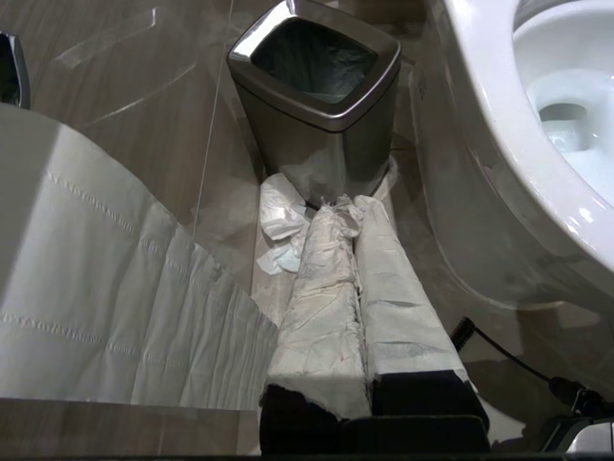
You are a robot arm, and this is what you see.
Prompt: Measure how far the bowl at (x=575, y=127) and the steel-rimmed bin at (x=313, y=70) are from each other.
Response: Best guess: 40.6 centimeters.

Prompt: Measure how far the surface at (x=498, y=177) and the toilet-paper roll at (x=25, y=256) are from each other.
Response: Best guess: 36.8 centimeters.

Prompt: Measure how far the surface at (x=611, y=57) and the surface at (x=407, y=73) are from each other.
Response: Best guess: 48.1 centimeters.

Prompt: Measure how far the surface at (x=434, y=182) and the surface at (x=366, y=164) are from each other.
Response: Best guess: 13.7 centimeters.

